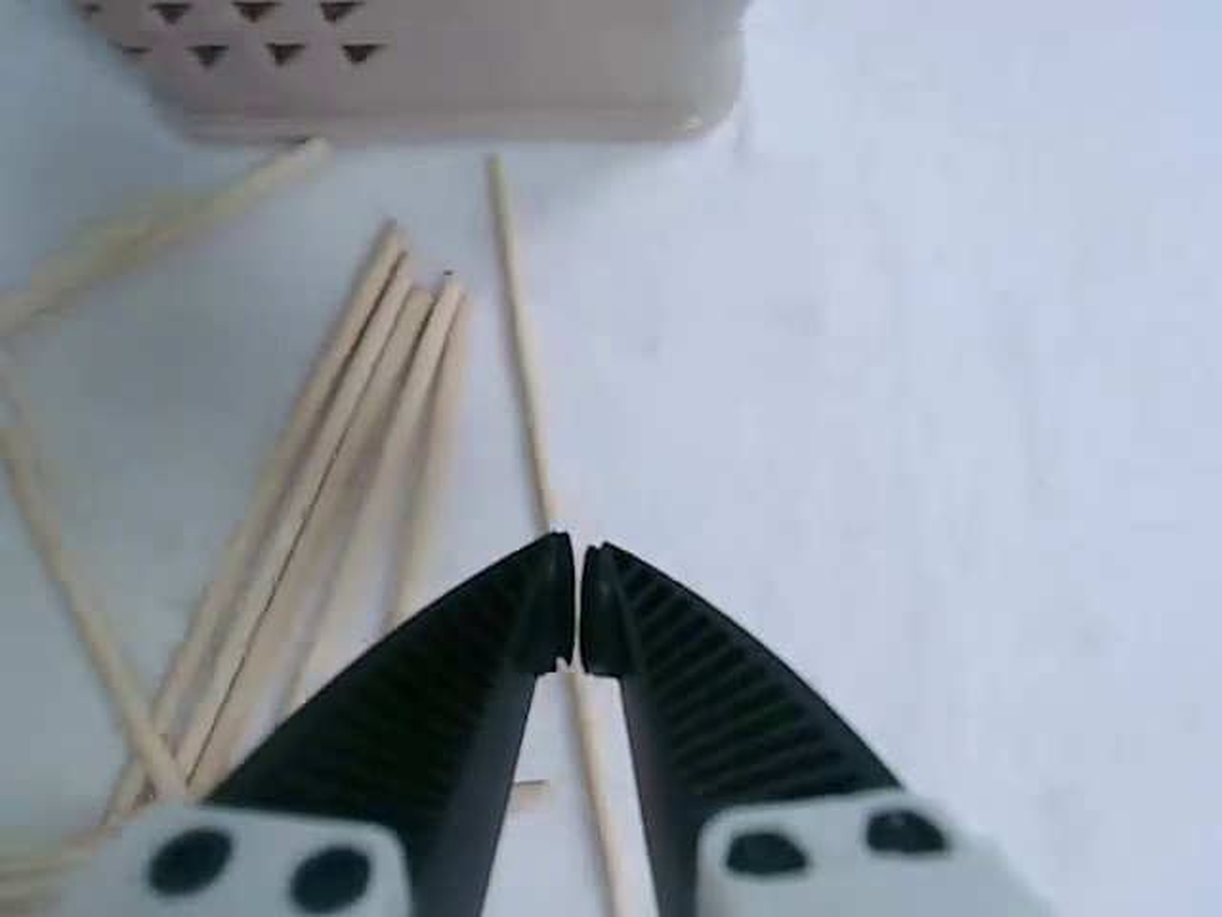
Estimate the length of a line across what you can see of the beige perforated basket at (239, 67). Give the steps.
Real size ≈ 13.4 cm
Opposite edges: (134, 68), (739, 68)
Apparent size = 739 - 134 = 605 px
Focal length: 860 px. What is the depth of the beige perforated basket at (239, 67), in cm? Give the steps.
Distance from the camera = focal length · real size / apparent size = 860 · 13.4 / 605 = 19.0 cm
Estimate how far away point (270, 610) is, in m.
0.20
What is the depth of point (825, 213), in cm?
21.1
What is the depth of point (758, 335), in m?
0.21
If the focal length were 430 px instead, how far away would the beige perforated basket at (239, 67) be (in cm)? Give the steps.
Distance from the camera = focal length · real size / apparent size = 430 · 13.4 / 605 = 9.5 cm
